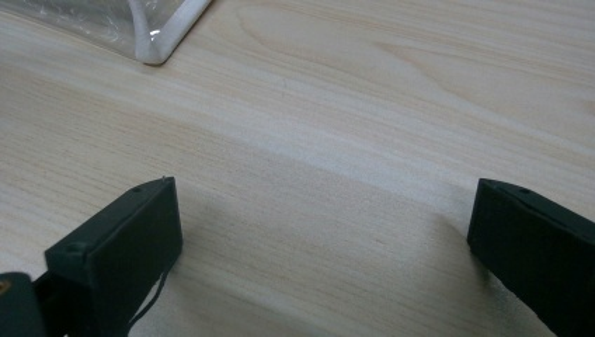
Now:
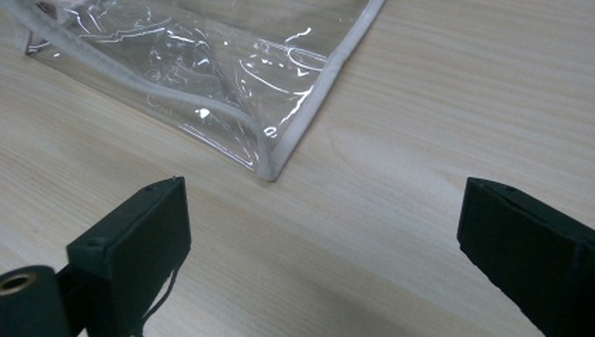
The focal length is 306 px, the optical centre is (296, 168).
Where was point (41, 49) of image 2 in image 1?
out of view
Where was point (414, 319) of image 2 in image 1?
[352, 208]
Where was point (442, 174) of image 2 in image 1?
[379, 45]
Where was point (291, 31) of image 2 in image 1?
out of view
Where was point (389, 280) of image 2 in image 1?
[316, 164]
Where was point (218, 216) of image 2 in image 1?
[77, 112]
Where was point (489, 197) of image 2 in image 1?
on the gripper
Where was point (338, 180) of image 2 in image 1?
[248, 59]
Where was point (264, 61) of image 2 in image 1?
out of view
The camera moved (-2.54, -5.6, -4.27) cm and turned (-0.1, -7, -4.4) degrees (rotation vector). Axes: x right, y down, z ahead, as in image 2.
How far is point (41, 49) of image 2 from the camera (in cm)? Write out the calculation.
Match in image 1: out of view, so can't triangulate
Estimated depth ≈ 25.1 cm
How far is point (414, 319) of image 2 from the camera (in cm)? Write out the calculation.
Match in image 1: (352, 208)
Lens distortion: small
Without the rotation = (352, 208) rotated by (0.1, 7, 4.4) degrees = (388, 214)
Shift in y = 214 - 319 = -105 px
Pixels from centre = 214 - 168 = 46 px
Depth = (focal length * move down - pixels from centre * move ahead) / shift = (306 * (-5.6) - 46 * (-4.27)) / (-105) = (-1713.6 - (-196.42)) / (-105) = -1517.18 / (-105) = 14.4 cm
